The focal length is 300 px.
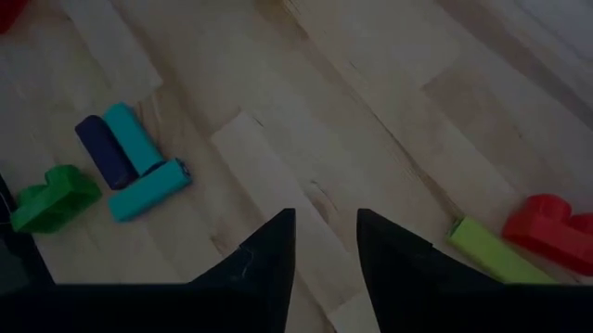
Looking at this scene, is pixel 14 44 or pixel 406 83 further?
pixel 14 44

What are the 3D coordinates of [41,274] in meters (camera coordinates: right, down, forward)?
(-0.245, 0.103, 0.288)

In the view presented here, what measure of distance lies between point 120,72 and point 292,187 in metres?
0.219

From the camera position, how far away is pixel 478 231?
22.7 cm

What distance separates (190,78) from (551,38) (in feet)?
1.081

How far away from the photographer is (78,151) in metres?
0.305

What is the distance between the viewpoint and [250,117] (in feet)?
0.932

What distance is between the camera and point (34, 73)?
328mm

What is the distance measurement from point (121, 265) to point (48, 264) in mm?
76

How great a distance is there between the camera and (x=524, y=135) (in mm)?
247

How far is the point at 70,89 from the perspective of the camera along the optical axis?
318 mm

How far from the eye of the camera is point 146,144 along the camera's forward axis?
0.915 ft

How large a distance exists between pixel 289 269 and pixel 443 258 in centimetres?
4.4

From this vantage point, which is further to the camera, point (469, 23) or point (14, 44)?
point (14, 44)

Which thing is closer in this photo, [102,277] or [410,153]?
[410,153]

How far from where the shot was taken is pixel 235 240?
267 millimetres

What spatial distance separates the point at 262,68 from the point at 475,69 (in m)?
0.193

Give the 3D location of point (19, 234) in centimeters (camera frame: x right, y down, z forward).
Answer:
(-27.1, 6.6, 29.4)

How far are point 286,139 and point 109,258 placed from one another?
0.656 ft

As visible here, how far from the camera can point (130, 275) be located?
0.905 feet

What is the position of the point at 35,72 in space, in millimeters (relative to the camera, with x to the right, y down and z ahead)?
(-284, -102, 328)
